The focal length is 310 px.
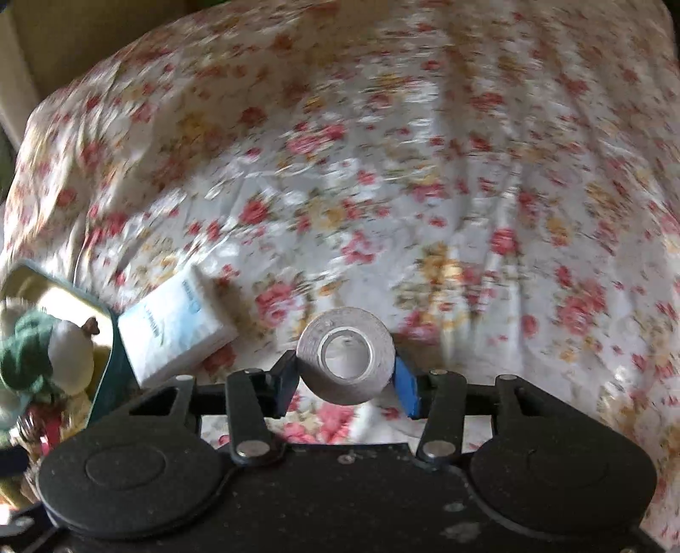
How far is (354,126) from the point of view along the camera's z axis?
0.862 feet

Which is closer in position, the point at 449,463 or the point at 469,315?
the point at 449,463

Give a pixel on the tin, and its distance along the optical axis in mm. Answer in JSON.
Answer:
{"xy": [106, 323], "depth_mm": 184}

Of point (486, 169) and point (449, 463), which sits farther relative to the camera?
point (486, 169)

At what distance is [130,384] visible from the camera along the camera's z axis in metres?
0.17

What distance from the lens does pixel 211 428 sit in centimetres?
17.0

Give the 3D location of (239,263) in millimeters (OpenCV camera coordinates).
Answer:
(-74, -11, 207)

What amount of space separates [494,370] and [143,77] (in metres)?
0.39

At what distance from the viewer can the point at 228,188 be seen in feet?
0.77

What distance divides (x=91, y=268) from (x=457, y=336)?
290 millimetres

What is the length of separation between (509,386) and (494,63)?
418 mm

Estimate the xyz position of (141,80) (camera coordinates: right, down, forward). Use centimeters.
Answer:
(-20.5, -19.7, 21.6)

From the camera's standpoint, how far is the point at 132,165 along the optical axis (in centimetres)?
21.7

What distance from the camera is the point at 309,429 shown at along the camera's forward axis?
0.561 feet

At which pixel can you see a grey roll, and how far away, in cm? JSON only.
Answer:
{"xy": [344, 353], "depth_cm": 12.9}

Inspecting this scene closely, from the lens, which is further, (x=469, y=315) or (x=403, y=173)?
(x=403, y=173)

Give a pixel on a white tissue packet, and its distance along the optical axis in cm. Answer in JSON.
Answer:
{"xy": [178, 327], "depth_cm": 16.6}

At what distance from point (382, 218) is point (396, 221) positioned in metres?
0.01

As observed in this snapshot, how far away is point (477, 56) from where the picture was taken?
319 mm

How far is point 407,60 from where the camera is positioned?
0.31m
